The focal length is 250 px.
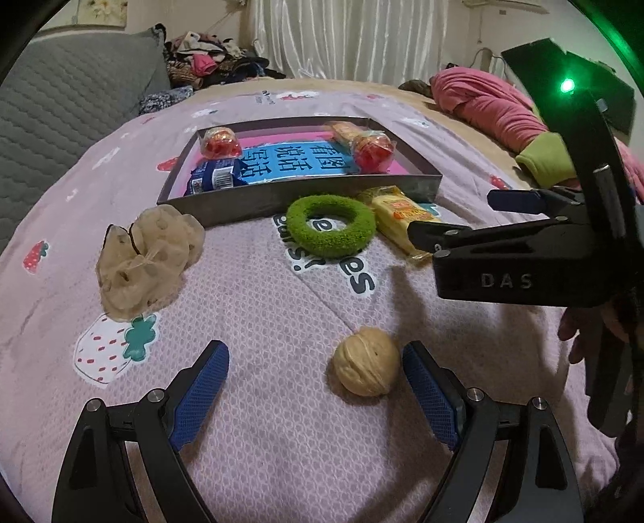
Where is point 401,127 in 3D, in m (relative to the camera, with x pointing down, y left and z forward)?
(-0.309, -0.175, 0.431)

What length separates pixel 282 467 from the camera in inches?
3.47

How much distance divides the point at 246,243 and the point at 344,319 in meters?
0.10

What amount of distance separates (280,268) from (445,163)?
31.8 centimetres

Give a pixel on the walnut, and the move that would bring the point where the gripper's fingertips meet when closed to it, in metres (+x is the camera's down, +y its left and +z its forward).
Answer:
[365,362], offset (0.004, -0.022, -0.024)

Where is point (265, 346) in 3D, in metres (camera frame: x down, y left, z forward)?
(0.039, 0.029, 0.133)

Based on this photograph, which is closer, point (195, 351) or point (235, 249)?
point (195, 351)

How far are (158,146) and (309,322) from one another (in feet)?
1.45

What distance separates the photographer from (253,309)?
150 mm

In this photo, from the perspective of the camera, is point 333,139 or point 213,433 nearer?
point 213,433

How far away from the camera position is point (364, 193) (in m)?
0.22

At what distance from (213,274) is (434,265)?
0.474 ft

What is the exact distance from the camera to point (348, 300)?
0.512ft

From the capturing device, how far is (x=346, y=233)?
0.18m

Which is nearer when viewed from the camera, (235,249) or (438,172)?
(235,249)

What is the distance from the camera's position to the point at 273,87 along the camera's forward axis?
0.84m

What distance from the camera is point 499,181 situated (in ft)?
0.97

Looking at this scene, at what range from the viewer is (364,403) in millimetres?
111
